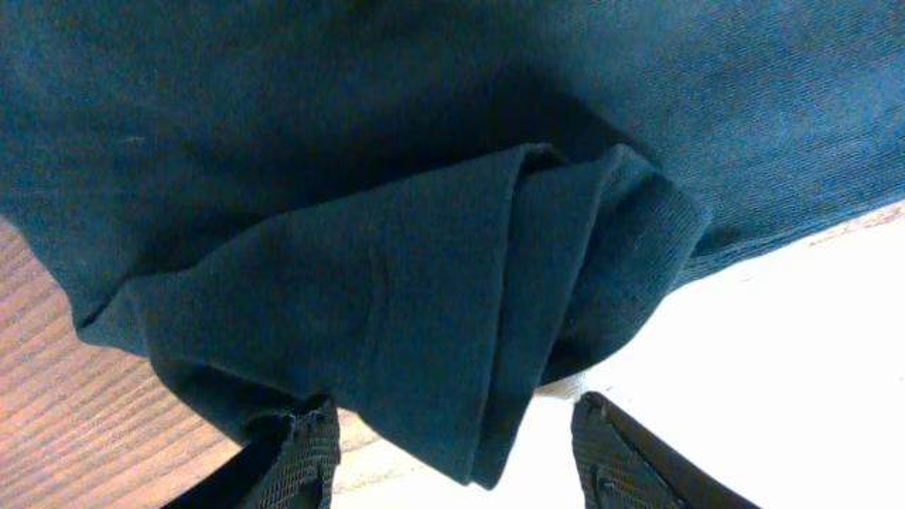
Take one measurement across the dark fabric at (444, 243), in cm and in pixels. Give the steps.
Real size ≈ 16.4 cm
Endpoints: (30, 243), (784, 243)
Size in pixels = 784 − 30 = 754 px
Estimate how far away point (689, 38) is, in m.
0.09
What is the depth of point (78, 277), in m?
0.11
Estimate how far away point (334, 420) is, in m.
0.10
